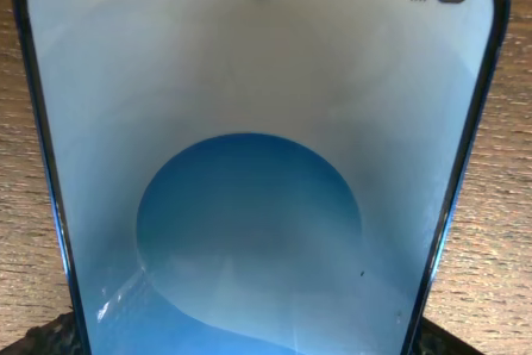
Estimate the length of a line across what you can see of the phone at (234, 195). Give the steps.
Physical size ~ 7.8 cm
Edges: (51, 195), (456, 195)
Size in pixels = 456 - 51 = 405 px
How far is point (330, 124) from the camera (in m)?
0.068
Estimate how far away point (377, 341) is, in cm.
8.7
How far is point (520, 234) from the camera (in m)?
0.086
